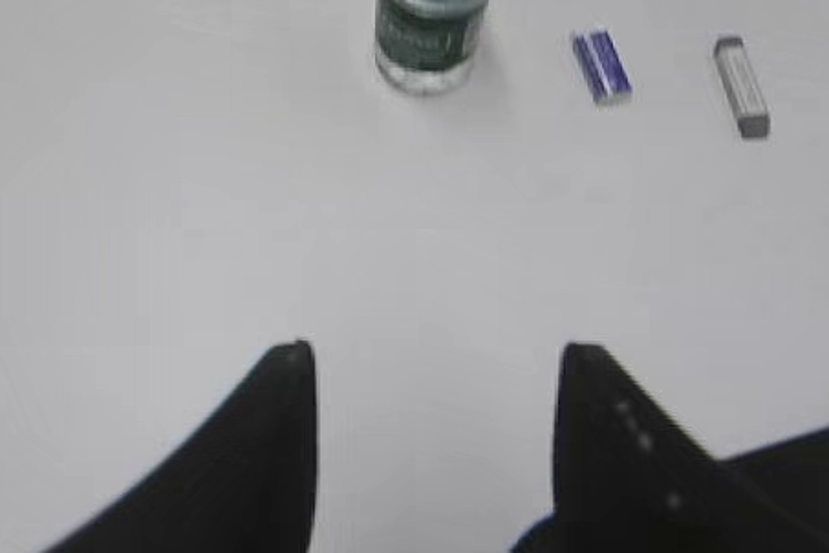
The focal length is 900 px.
Input: Could you tell me how far to the left or right the blue-and-white eraser at (595, 54) is from the fingers? (Unit: mm) Return JSON. Count right as positive.
Output: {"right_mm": 99}
Input: how far ahead of the gripper tips is the blue-and-white eraser at (595, 54) along its axis
(Unit: mm) Return JSON.
Output: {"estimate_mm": 405}
